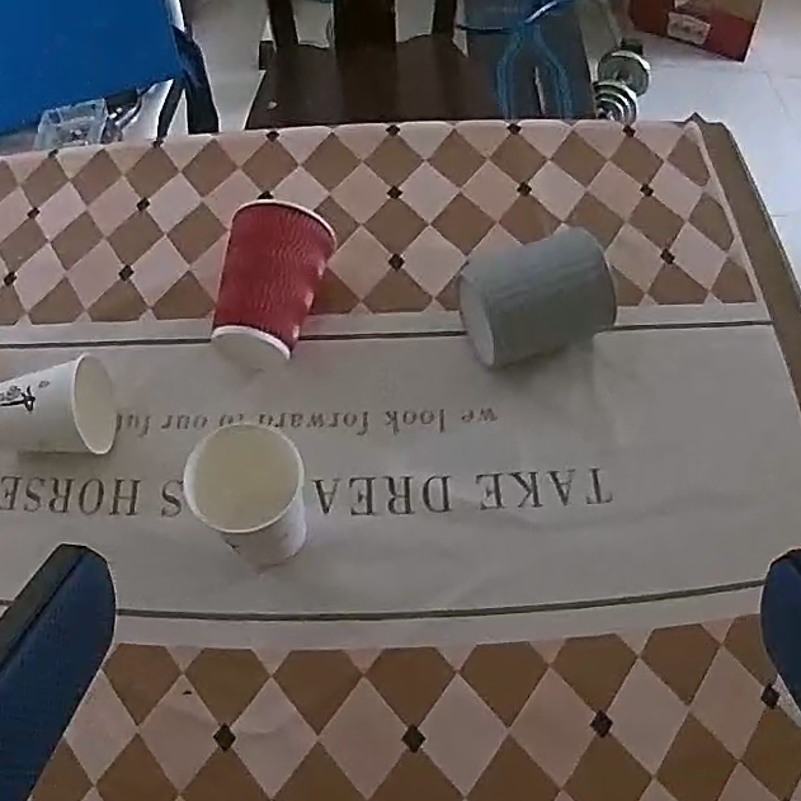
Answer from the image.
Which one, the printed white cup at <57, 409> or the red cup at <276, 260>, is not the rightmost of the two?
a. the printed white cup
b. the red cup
a
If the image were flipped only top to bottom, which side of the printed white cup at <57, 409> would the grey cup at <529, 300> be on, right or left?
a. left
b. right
b
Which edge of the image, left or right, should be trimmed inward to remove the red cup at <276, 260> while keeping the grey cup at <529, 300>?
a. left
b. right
a
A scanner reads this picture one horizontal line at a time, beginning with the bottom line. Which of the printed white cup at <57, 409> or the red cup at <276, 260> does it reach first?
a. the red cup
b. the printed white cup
b
